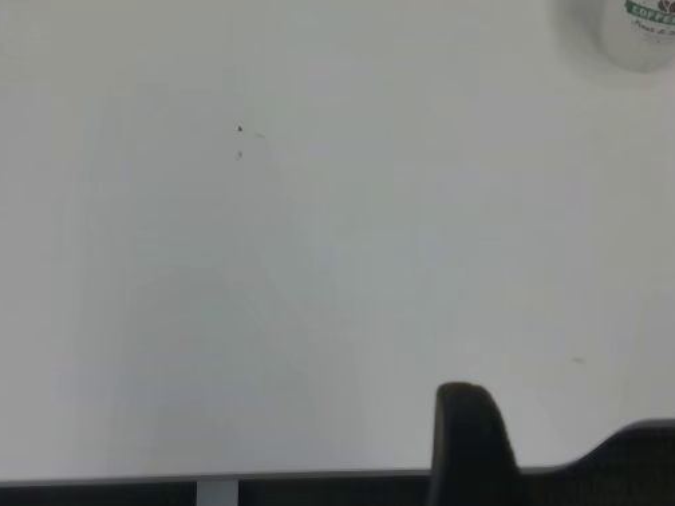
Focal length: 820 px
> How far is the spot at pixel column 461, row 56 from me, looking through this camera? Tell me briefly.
604 mm.
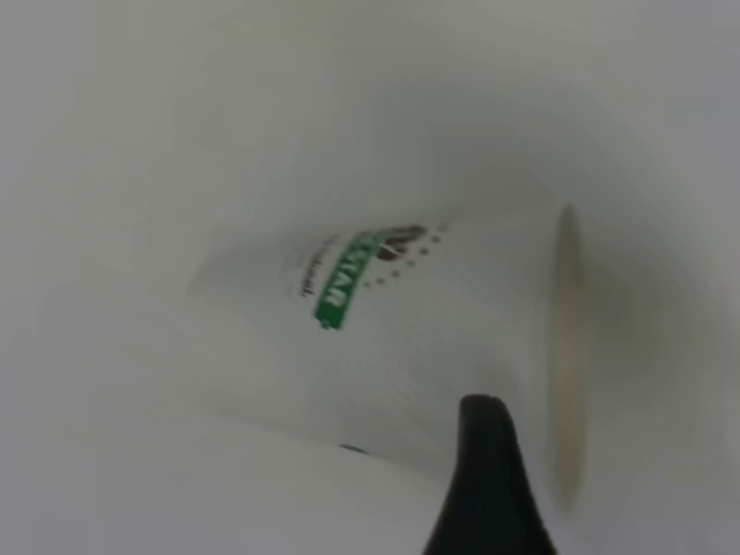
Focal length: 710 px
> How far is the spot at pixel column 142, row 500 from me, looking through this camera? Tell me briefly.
272 mm.
